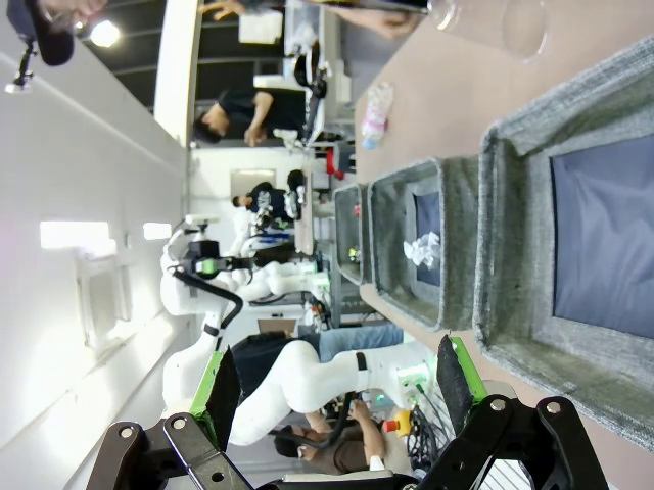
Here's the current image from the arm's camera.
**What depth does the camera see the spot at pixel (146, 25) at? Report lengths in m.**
4.54

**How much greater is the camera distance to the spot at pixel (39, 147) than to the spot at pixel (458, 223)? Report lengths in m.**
1.45

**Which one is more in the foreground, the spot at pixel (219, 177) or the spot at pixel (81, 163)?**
spot at pixel (81, 163)

